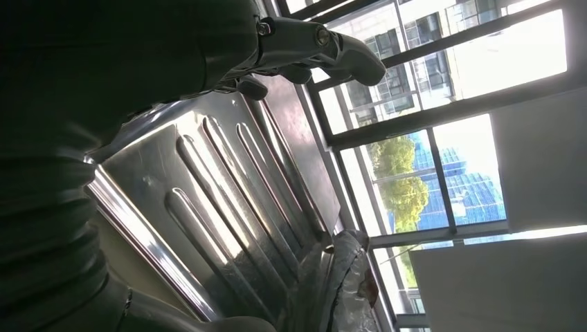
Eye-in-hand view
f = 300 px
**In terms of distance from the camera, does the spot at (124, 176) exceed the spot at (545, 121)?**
No

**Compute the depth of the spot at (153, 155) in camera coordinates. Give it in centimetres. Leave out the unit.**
21

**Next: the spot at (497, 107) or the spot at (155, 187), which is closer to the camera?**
spot at (155, 187)

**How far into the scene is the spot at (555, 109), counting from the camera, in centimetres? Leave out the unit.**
188

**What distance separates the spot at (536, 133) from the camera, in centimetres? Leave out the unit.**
193

